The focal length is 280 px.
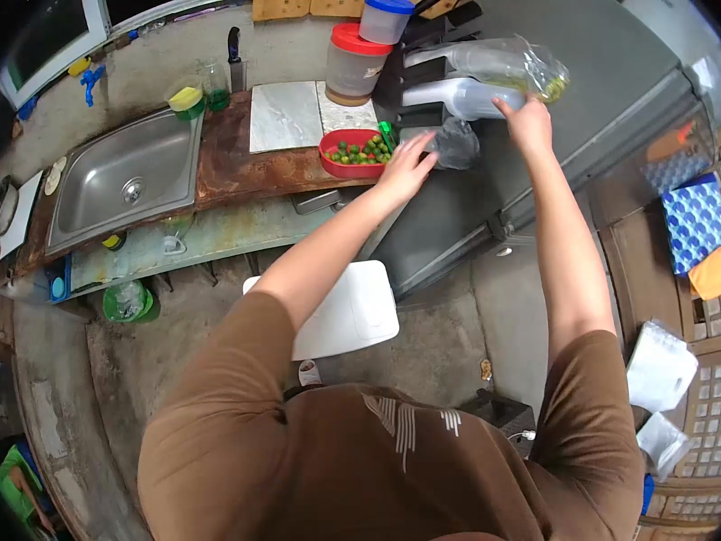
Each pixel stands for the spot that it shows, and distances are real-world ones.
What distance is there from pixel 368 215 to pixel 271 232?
65.5cm

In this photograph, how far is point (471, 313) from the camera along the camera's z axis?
5.646ft

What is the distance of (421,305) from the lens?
1656 mm

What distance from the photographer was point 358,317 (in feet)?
3.633

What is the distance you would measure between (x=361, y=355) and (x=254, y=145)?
1168 mm

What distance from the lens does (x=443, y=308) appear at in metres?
1.674

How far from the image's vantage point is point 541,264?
299 mm

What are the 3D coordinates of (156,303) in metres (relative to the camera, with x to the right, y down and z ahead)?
(-1.229, 0.180, 1.322)

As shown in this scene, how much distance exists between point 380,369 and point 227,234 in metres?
1.063

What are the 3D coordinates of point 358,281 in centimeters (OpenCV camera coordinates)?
(-1.0, 4.6, 114.7)

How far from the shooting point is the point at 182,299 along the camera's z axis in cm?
139.7

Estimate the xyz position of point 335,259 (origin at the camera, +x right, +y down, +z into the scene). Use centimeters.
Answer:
(-3.5, -1.6, 38.3)

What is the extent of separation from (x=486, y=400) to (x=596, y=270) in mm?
1771

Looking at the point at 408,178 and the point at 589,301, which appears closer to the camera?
the point at 589,301

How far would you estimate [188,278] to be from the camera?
137.3cm

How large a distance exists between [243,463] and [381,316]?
39.55 inches

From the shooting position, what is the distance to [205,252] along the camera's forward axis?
2.931 ft

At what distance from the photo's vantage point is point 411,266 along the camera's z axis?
1107mm

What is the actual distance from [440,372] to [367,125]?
1.426 m
